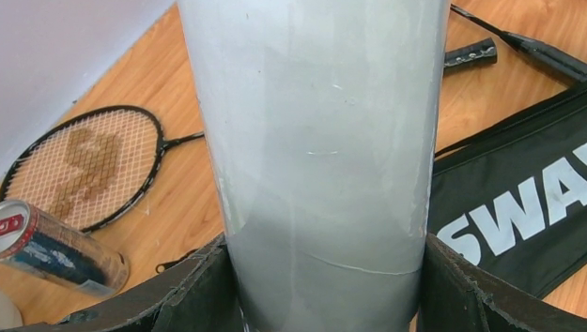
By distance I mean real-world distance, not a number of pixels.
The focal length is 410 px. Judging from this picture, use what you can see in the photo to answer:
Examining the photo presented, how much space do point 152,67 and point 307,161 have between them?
2.001 ft

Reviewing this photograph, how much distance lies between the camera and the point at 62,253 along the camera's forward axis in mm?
376

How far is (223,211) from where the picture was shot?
111 mm

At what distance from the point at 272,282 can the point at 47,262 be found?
33.9 cm

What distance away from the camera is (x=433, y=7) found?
0.08 m

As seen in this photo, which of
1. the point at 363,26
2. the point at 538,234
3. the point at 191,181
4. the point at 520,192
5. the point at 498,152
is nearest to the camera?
the point at 363,26

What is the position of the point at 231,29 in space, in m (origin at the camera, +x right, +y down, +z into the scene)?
(-0.011, -0.026, 0.080)

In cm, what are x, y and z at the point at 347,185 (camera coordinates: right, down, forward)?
(1.2, 0.4, 8.9)

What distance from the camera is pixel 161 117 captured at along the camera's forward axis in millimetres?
573

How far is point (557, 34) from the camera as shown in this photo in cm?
45.2

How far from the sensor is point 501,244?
0.34 metres

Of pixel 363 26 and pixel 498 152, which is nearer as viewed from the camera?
pixel 363 26

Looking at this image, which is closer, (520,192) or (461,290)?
(461,290)

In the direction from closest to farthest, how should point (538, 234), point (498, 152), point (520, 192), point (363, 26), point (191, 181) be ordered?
point (363, 26)
point (538, 234)
point (520, 192)
point (498, 152)
point (191, 181)

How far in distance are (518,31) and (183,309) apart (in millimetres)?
520

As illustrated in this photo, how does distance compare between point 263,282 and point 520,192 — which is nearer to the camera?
point 263,282

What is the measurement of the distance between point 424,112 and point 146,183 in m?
0.46

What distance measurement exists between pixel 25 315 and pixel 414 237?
50.5 centimetres

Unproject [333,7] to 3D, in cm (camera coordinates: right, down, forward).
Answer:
(0.7, -2.8, 7.4)

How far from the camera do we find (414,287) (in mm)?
115

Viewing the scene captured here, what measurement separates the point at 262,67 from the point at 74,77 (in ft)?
2.21

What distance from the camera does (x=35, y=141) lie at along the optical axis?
25.00 inches

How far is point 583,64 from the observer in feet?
1.29
